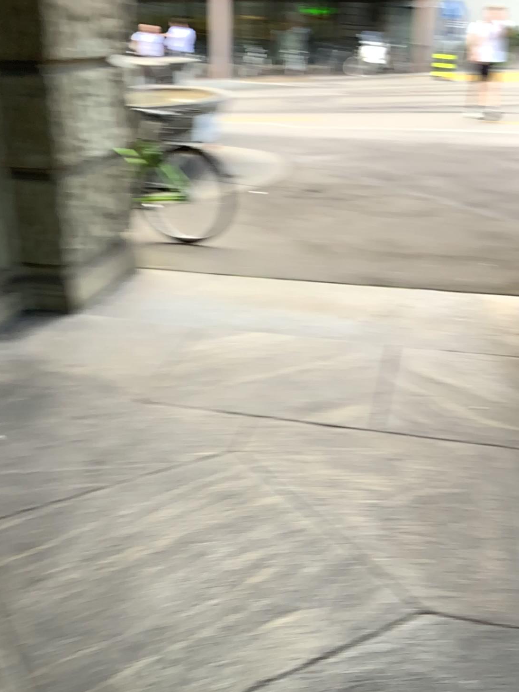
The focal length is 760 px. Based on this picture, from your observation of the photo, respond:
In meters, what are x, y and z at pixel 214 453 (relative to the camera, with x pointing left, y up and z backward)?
(0.17, -0.40, -2.79)

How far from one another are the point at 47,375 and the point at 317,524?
5.13 ft

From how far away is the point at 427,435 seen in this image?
2937 millimetres

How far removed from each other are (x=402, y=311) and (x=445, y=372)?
853 mm

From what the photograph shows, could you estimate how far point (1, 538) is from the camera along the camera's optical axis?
2.27m

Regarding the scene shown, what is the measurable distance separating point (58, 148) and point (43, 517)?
2.25 m

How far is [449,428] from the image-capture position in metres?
2.99

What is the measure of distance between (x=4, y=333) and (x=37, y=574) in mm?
1973

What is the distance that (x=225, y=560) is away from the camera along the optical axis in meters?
2.22

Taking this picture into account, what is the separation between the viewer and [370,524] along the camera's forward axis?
2.39 m

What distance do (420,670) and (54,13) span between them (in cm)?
334

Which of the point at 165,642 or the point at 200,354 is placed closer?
the point at 165,642

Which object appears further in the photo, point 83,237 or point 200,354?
point 83,237

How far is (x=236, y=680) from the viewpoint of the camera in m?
1.80

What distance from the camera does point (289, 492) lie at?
2.56 meters

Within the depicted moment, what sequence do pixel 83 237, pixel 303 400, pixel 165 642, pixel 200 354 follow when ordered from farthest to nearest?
pixel 83 237, pixel 200 354, pixel 303 400, pixel 165 642

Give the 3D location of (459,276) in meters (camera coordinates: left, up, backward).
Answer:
(-1.26, 0.44, -4.86)

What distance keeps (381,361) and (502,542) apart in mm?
1403

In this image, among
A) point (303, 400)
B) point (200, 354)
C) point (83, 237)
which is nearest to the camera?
point (303, 400)

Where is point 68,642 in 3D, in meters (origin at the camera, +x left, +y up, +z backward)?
(0.48, -0.75, -1.89)

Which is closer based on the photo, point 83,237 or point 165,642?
point 165,642

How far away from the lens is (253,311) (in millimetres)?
4267

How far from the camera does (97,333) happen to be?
389cm
